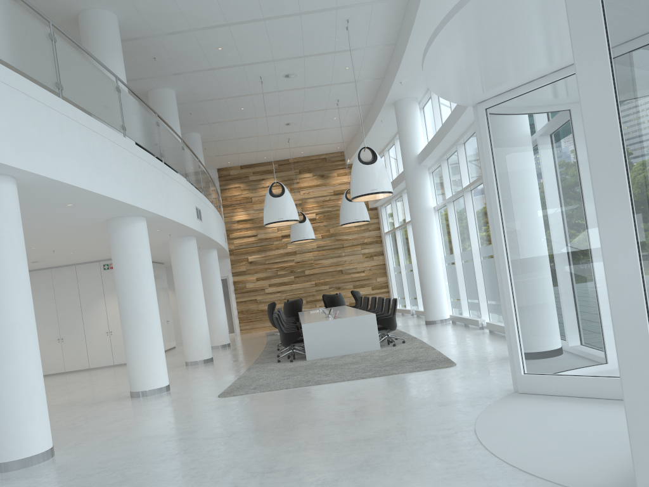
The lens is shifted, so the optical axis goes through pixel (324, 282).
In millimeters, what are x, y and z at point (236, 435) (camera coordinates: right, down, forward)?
(-935, 1616, 5944)

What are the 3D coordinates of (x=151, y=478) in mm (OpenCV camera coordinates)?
(-1493, 1687, 4841)

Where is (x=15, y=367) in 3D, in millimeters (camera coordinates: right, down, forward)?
(-3224, 886, 5864)

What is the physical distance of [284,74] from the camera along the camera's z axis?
1375 cm

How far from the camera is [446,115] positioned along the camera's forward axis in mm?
13933

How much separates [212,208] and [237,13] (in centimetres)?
618

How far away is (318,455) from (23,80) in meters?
5.13

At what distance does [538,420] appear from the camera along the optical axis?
4.89 metres

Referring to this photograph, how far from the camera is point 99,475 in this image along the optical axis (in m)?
5.17

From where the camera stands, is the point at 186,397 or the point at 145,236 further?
the point at 145,236

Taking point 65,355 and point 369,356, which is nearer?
point 369,356

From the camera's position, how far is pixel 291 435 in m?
5.59

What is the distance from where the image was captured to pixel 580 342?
5.44 meters

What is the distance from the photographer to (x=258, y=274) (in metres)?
22.5

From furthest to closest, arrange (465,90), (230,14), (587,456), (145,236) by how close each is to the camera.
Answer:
(230,14), (145,236), (465,90), (587,456)

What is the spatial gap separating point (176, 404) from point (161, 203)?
3.80 m

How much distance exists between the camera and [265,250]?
73.7 feet

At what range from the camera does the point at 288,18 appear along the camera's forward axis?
35.9 ft

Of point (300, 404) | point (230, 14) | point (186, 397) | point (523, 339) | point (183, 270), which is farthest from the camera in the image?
point (183, 270)

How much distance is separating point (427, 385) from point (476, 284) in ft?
20.7

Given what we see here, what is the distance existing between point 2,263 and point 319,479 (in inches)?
161

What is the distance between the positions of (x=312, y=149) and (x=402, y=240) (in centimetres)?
498

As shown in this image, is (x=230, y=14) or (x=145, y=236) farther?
(x=230, y=14)
